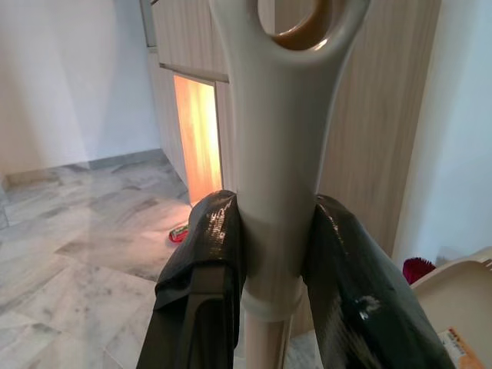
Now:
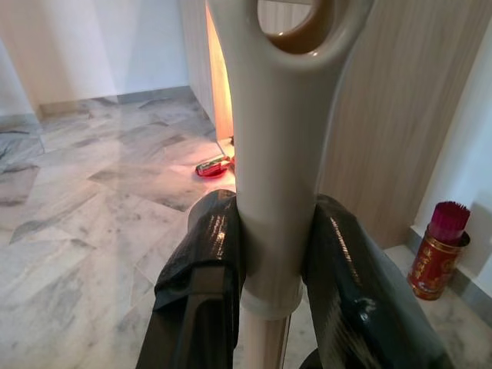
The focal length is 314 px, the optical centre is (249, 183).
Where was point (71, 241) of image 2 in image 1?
[33, 327]
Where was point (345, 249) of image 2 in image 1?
on the gripper
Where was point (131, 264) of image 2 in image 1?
[100, 348]
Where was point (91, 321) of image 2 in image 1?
out of view
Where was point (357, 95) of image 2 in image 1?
hidden
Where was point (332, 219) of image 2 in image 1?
on the gripper
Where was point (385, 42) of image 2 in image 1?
[337, 118]
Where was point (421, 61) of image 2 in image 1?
[371, 131]
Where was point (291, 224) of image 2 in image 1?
on the gripper
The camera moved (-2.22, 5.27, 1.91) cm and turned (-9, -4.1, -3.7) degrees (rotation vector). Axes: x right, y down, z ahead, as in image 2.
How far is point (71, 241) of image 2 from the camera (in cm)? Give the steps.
Same point in image 1: (33, 327)
Lens distortion: small
Without the rotation = (33, 327) rotated by (9, 4.1, 3.7) degrees = (68, 254)
Shift in y = 254 - 241 = 13 px
Pixels from centre = 254 - 183 = 71 px
Depth = (focal length * move down - pixels from centre * move ahead) / shift = (314 * 5.27 - 71 * 1.91) / 13 = (1654.78 - 135.61) / 13 = 1519.17 / 13 = 116.9 cm
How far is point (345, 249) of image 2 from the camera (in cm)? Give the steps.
Same point in image 1: it moves with the camera, so can't triangulate
Estimated depth ~ 6.5 cm
